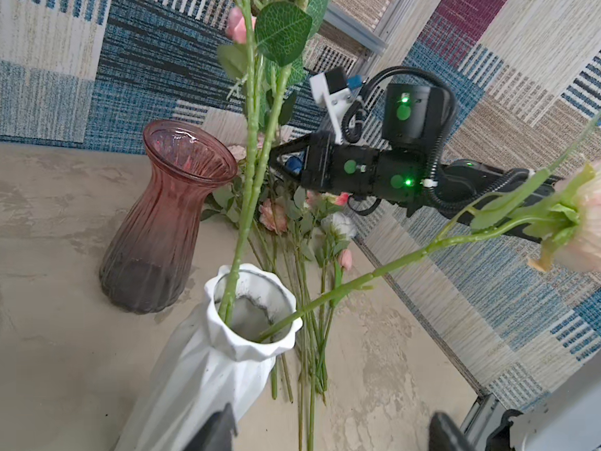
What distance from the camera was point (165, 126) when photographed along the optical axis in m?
0.39

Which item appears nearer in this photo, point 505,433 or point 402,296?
point 505,433

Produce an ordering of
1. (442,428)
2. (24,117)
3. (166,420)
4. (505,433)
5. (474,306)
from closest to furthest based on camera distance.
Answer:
(442,428)
(166,420)
(505,433)
(24,117)
(474,306)

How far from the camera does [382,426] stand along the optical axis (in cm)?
52.9

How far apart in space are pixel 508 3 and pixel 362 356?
2.322 feet

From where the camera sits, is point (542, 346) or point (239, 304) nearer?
point (239, 304)

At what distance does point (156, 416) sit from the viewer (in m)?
0.27

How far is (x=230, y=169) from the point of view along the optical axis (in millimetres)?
404

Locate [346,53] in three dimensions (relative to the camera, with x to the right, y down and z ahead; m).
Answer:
(0.116, -0.397, 0.868)

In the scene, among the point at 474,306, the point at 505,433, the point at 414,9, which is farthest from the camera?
the point at 414,9

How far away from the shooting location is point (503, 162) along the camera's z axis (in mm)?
698

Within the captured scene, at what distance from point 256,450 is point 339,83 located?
426 mm

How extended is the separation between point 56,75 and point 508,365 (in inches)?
38.10

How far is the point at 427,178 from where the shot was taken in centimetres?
37.3

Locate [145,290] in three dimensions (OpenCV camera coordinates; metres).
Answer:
(-0.186, 0.074, 0.445)

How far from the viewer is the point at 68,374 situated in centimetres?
38.6

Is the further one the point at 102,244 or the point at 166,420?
the point at 102,244

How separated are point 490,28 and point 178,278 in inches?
29.31

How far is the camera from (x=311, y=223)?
2.648 ft

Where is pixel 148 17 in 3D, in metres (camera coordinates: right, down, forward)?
(-0.240, -0.311, 0.591)

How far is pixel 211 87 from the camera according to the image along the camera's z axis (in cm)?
73.9

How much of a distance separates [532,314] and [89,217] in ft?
2.66

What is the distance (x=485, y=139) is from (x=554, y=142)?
129mm
